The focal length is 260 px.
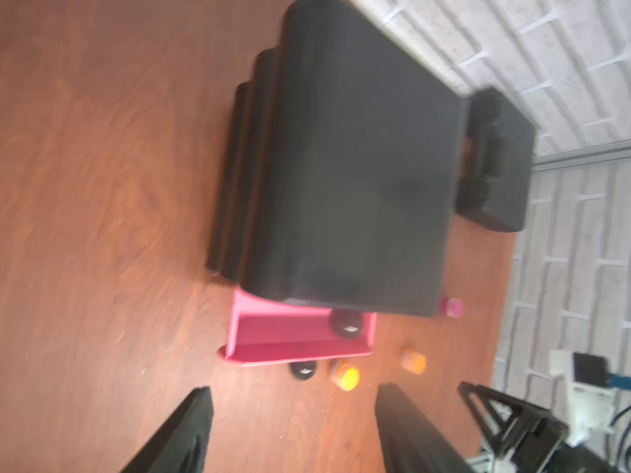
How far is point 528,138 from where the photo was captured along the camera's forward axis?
636mm

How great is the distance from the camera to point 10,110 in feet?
0.705

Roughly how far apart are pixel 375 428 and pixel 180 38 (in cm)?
61.6

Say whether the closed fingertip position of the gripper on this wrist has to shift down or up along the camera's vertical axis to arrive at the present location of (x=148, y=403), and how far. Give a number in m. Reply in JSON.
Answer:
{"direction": "down", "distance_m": 0.121}

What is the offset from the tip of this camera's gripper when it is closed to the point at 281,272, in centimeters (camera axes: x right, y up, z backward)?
(-1.5, 3.1, -7.3)

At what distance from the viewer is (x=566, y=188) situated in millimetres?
725

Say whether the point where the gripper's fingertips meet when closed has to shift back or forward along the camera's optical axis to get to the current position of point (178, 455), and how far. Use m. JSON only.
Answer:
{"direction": "back", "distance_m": 0.030}

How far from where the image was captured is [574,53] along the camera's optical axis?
482 millimetres

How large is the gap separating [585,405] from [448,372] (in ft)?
0.998

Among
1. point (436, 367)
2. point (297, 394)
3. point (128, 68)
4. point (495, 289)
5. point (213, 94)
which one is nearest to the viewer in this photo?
point (128, 68)

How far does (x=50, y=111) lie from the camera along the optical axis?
229 mm

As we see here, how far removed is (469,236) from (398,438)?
2.098 ft

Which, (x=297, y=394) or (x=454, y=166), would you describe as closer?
(x=454, y=166)

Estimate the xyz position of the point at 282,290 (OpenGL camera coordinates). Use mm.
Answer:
(-22, -32, -166)

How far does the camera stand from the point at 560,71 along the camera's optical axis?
51.7 centimetres

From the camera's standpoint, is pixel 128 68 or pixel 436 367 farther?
pixel 436 367

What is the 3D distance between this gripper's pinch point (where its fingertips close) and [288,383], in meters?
0.319

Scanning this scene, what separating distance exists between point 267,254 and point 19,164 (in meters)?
0.248

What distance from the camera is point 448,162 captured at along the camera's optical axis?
24.7 cm

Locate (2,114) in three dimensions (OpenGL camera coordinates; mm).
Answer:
(-271, 100, -212)

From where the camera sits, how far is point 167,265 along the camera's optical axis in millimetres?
285

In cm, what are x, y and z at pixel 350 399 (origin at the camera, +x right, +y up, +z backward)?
(5.5, -25.4, -44.0)

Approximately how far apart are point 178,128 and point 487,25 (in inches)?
20.06

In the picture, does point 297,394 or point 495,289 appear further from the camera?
point 495,289

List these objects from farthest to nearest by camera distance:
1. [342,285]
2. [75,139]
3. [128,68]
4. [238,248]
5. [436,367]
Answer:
[436,367] > [128,68] > [75,139] > [238,248] > [342,285]

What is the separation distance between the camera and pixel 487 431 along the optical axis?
0.349 m

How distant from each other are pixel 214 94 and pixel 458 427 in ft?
2.597
